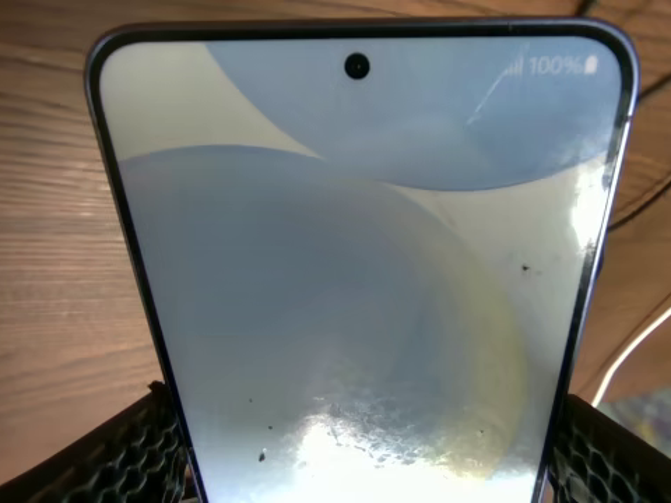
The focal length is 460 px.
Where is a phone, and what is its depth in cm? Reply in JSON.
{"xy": [362, 165], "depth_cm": 6.5}
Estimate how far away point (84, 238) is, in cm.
20.5
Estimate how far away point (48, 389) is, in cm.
26.6
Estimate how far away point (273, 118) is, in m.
0.06
